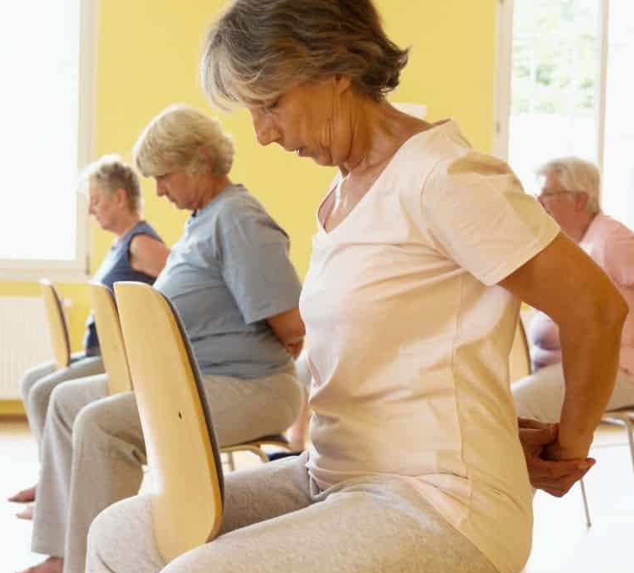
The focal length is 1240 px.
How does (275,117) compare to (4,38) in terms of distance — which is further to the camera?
(4,38)

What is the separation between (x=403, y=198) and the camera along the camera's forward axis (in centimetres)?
153

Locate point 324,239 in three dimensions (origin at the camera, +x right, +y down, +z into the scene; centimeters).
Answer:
(1, -6, 164)

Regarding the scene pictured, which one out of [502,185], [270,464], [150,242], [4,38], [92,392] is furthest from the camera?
[4,38]

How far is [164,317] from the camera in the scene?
5.05ft

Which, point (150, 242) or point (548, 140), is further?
point (548, 140)

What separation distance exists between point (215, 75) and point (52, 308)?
2848 millimetres

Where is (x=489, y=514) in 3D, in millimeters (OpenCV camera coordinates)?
(207, 274, 1486)

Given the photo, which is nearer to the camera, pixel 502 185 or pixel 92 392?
pixel 502 185

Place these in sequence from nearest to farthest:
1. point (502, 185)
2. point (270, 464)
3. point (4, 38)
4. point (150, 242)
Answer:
1. point (502, 185)
2. point (270, 464)
3. point (150, 242)
4. point (4, 38)

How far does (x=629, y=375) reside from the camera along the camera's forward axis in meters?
3.75

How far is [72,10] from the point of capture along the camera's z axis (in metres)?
6.72

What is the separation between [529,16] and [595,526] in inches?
149

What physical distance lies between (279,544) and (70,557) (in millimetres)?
1576

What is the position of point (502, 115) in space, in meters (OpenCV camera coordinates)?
(1.06, -0.98, 7.16)

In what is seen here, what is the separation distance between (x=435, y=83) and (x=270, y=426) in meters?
4.44

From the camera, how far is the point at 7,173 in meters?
6.68

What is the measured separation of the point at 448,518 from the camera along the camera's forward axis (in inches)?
57.9

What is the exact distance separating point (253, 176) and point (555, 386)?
3.54 metres

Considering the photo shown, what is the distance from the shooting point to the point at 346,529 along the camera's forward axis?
1449 mm

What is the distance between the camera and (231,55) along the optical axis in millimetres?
1628

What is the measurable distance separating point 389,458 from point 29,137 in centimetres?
550

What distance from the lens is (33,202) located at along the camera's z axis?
6.73 m
